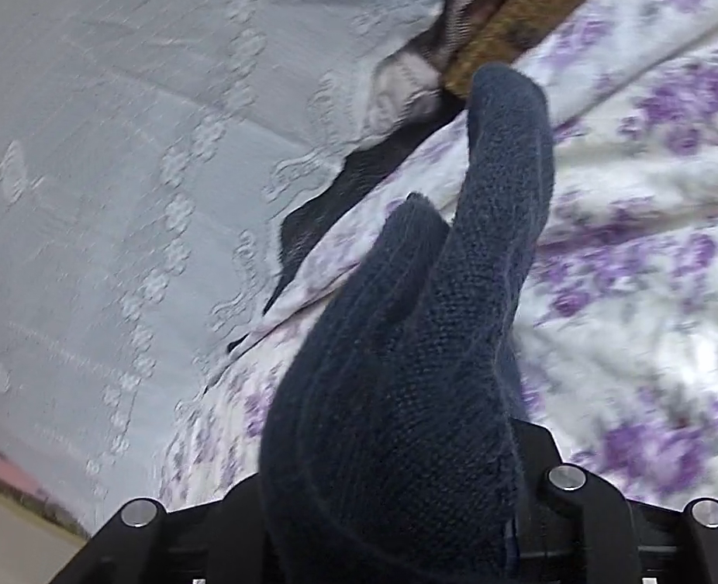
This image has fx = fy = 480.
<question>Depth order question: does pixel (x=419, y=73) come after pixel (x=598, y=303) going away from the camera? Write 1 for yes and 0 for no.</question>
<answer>1</answer>
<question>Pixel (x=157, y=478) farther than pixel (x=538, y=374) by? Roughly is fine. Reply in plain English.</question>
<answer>From the viewpoint, pixel (x=157, y=478) is farther than pixel (x=538, y=374) by approximately 58 cm.</answer>
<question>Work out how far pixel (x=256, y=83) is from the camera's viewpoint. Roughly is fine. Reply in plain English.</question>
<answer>Seen from the camera, pixel (x=256, y=83) lies at a depth of 48 cm.</answer>
